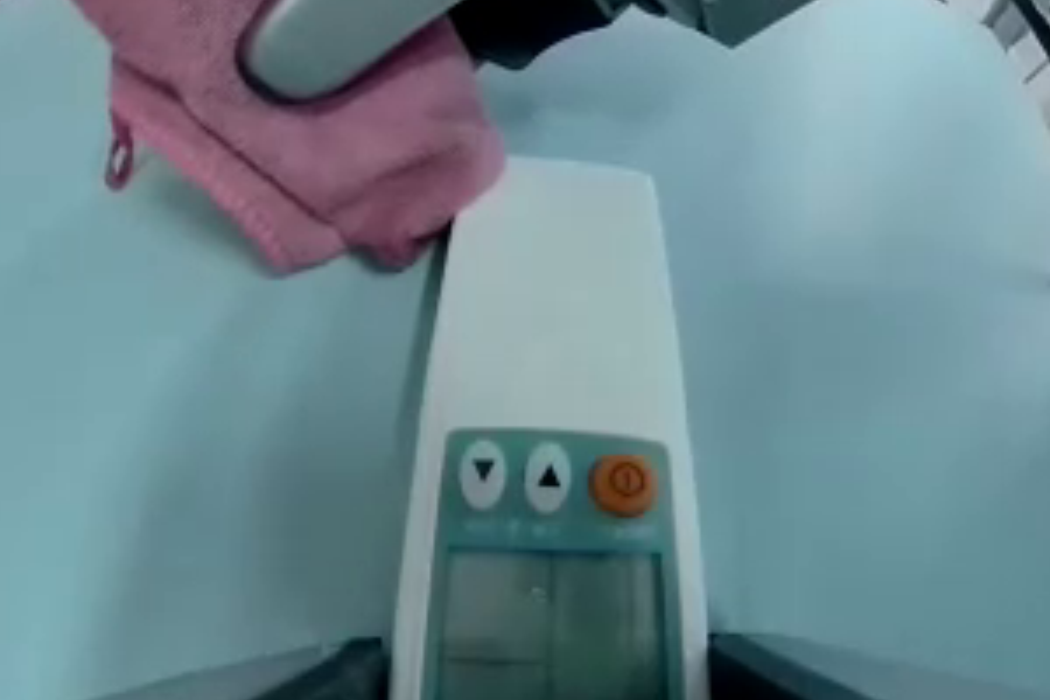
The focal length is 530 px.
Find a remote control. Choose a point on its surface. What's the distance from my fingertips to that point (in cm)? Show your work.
Where the fingertips would meet: at (584, 623), depth ≈ 11.0 cm
Remote control: at (540, 519), depth ≈ 9.6 cm
Forward = object depth - fingertip depth = 9.6 - 11.0 = -1.4 cm
Right of the fingertips ≈ -0.9 cm
Down from the fingertips ≈ -2.8 cm
Distance = √(forward² + right² + down²) = √((-1.4)² + (-0.9)² + (-2.8)²) = 3.3 cm
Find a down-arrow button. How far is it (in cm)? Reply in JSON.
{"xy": [481, 484], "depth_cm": 9.8}
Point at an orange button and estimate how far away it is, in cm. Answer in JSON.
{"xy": [617, 484], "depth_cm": 9.8}
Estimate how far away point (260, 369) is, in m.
0.129
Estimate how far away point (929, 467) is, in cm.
13.6
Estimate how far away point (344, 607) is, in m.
0.105
